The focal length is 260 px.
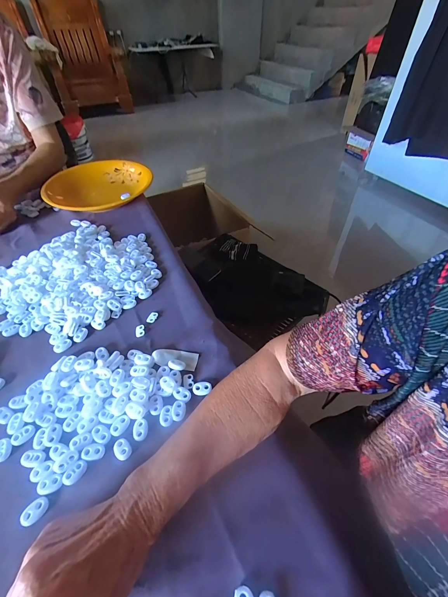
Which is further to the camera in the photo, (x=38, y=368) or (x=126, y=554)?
(x=38, y=368)

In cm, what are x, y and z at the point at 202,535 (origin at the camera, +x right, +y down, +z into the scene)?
(-1.9, 20.7, 23.2)

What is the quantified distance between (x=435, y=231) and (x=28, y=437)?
6.913 ft

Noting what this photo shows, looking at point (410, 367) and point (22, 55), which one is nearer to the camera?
point (410, 367)

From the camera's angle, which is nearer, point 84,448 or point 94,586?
point 94,586

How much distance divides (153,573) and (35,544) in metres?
0.094

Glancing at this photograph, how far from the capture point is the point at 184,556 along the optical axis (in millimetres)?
223

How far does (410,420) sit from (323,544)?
131 mm

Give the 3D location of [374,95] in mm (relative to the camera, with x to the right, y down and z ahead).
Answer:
(951, -1283, 1674)

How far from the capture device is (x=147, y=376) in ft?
1.056

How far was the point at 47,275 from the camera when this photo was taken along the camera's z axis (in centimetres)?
43.7

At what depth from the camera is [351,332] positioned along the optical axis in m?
0.221

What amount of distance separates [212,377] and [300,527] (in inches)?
6.40

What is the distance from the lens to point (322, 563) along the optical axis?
21.8 cm

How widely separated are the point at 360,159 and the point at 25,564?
2382 mm

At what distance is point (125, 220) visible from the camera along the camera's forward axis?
572mm

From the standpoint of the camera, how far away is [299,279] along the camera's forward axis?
634 mm

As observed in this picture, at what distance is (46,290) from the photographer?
0.411 metres

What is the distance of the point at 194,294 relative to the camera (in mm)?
440

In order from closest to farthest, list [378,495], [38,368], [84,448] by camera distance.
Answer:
[378,495], [84,448], [38,368]

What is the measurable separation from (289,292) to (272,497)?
0.420 metres

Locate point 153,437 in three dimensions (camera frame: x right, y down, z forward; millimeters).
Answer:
(-75, 148, 281)

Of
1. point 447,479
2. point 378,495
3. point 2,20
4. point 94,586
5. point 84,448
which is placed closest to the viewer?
point 94,586
